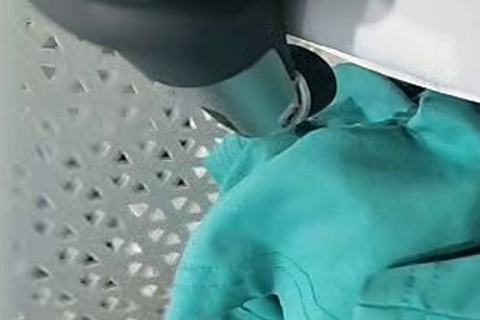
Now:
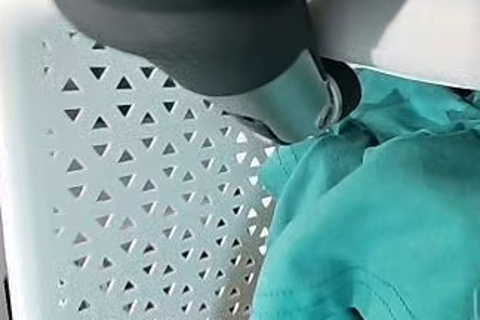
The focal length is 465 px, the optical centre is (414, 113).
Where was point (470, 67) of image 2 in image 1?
moved
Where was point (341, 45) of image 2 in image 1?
moved
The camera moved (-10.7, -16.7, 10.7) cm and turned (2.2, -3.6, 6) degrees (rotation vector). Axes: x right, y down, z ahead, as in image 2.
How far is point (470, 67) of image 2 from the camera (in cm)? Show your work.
In image 1: it moved, so can't triangulate
Estimated depth ≈ 8.1 cm
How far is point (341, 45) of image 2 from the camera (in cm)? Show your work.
In image 1: it moved, so can't triangulate
Estimated depth ≈ 9.2 cm
